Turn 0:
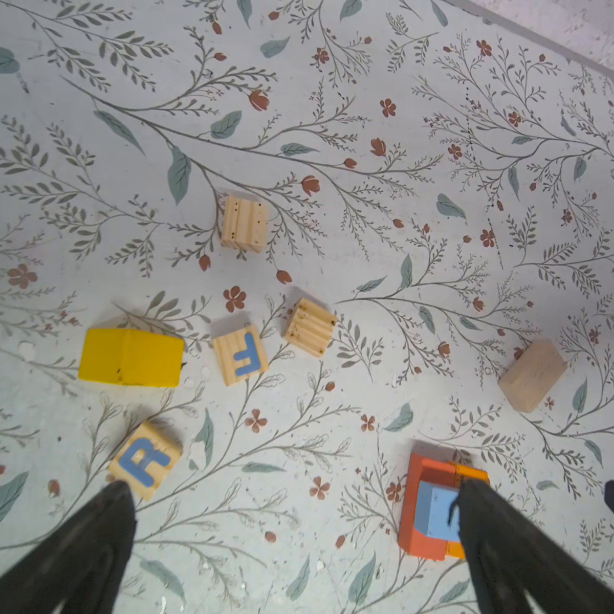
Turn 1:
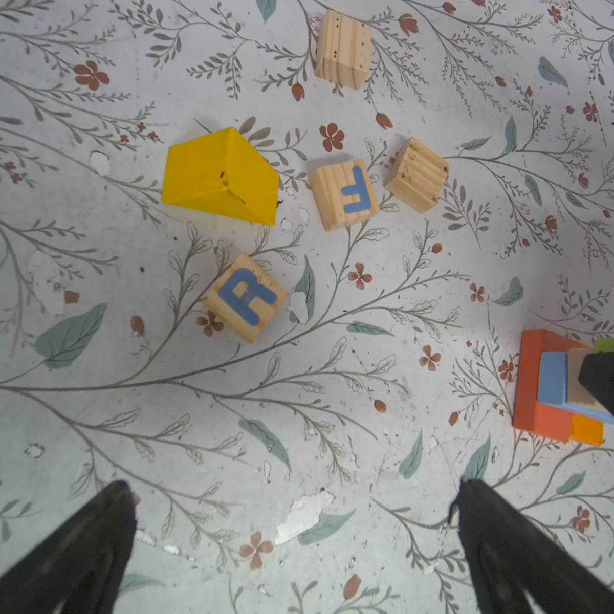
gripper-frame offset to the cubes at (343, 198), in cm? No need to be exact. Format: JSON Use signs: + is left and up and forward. {"left_cm": -3, "up_cm": 5, "forward_cm": 13}
